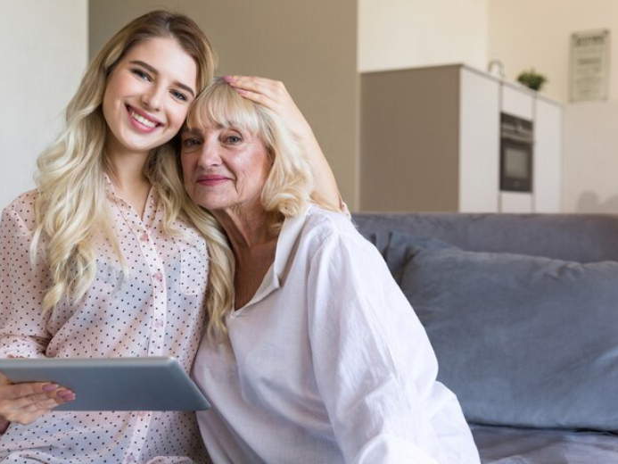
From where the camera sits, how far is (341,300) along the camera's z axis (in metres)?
1.40

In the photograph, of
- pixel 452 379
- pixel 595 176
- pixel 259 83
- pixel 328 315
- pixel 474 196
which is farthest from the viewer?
pixel 595 176

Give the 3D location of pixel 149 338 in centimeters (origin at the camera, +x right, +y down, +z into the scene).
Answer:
(-31, 21, 160)

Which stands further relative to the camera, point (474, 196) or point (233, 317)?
point (474, 196)

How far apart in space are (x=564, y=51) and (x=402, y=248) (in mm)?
7116

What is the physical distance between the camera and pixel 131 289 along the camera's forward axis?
161cm

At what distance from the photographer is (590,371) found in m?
1.94

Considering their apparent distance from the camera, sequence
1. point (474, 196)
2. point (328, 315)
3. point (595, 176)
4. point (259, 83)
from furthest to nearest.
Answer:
point (595, 176) > point (474, 196) > point (259, 83) > point (328, 315)

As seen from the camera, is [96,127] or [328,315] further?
[96,127]

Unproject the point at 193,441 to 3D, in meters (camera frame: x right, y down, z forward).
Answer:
(-0.24, 0.44, 1.72)

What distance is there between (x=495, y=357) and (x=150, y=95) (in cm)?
102

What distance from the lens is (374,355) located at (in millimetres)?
1347

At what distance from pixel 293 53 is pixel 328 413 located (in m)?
4.85

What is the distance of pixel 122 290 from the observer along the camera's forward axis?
1.61 meters

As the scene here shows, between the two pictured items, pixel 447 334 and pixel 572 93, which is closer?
pixel 447 334

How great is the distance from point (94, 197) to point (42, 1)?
10.4 feet

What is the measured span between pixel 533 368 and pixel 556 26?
756 cm

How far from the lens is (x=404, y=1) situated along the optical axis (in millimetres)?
6393

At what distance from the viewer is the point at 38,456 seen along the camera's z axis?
1.52m

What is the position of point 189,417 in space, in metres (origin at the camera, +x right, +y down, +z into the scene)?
(-0.25, 0.38, 1.71)

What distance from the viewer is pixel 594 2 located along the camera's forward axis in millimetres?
8602

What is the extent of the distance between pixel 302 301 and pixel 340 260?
0.37 ft

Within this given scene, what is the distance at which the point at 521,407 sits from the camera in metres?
1.97
